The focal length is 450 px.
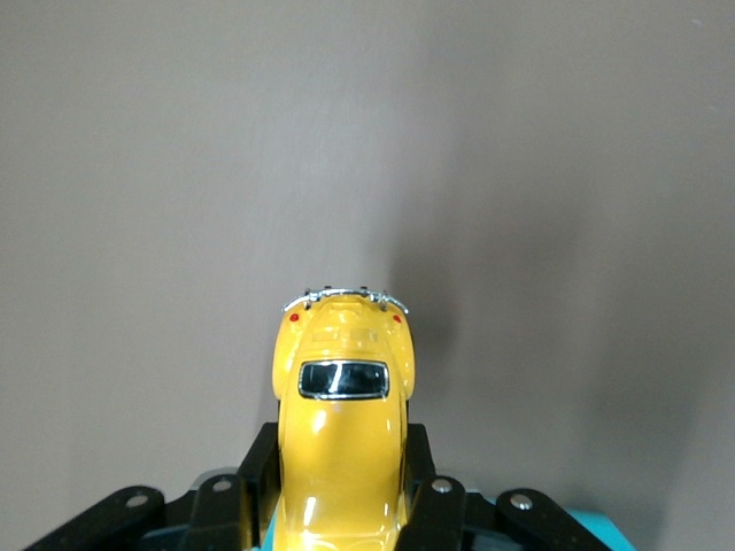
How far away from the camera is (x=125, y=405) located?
1.142ft

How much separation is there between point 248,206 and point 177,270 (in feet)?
0.238

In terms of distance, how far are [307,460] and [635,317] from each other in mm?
288

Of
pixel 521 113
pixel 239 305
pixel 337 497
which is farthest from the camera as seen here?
pixel 239 305

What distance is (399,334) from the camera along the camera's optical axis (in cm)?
14.8

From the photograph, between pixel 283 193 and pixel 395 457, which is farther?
pixel 283 193

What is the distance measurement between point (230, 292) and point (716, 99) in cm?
35.8

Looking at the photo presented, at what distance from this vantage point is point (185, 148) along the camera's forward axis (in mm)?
309

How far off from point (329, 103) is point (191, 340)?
0.200m

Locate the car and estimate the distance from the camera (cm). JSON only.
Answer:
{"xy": [343, 426], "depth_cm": 12.5}

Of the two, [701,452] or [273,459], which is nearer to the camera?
[273,459]

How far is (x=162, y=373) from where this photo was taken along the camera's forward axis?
34.2 centimetres

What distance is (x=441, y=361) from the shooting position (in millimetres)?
333

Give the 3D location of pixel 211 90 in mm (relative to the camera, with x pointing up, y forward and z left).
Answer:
(130, 302, 109)

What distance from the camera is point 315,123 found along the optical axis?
0.304 meters

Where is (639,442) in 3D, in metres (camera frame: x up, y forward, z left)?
(-0.125, 0.340, -0.206)

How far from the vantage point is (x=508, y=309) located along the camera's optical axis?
0.323 m

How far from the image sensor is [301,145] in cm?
30.7
